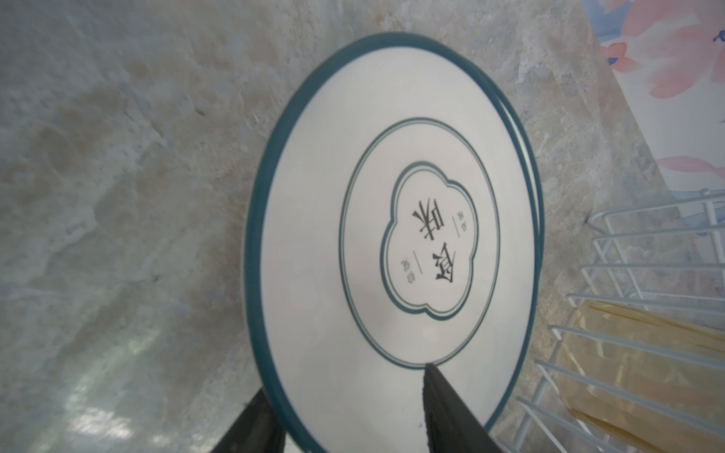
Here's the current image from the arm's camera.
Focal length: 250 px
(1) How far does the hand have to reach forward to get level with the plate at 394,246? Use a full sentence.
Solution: Along the gripper's pointing direction, the plate at 394,246 lies ahead of the fingertips by 1.9 in.
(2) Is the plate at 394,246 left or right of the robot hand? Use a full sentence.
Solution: Horizontally, the plate at 394,246 is offset from the gripper to the right.
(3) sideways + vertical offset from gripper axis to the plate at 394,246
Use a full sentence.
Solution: In the gripper's own frame, pointing the fingers straight at the plate at 394,246 calls for a shift of 0.8 in to the right and 1.0 in up.
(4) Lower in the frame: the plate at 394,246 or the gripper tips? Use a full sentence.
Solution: In the frame, the gripper tips appear lower than the plate at 394,246.
